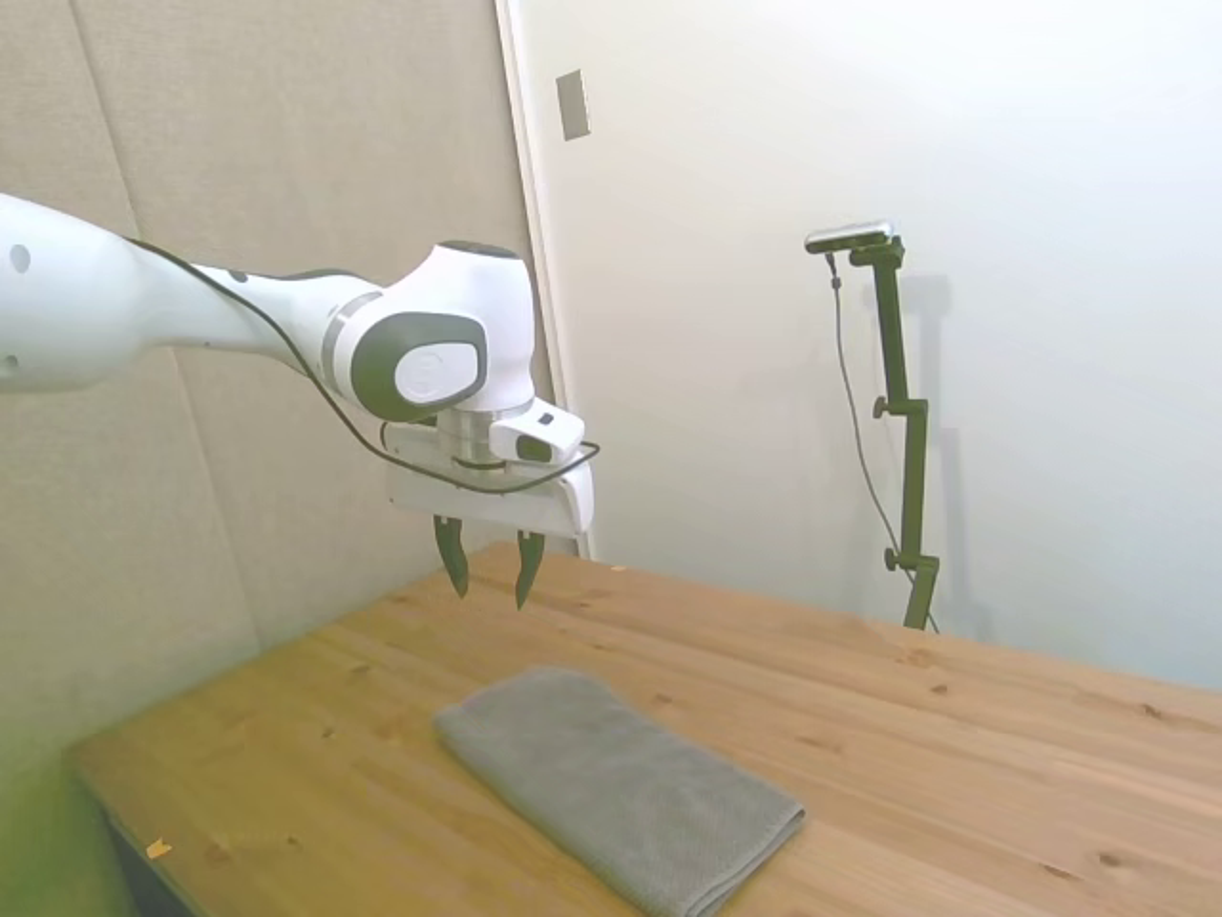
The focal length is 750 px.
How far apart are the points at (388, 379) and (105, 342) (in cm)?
17.5
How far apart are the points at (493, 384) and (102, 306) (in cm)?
28.4
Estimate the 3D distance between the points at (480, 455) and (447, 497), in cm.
8.0
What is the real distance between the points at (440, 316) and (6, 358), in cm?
26.2
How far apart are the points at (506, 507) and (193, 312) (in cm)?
29.8
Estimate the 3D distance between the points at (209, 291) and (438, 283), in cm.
16.4
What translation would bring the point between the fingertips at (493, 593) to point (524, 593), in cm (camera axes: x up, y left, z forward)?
0.4, -3.4, -2.4
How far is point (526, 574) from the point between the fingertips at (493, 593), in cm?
5.6
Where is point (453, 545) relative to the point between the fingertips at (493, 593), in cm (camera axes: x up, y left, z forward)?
5.2, 3.5, -2.7
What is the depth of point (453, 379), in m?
0.577
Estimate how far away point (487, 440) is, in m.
0.646
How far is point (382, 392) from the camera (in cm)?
55.1
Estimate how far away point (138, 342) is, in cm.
44.7
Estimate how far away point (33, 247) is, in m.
0.385
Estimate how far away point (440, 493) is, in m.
0.710
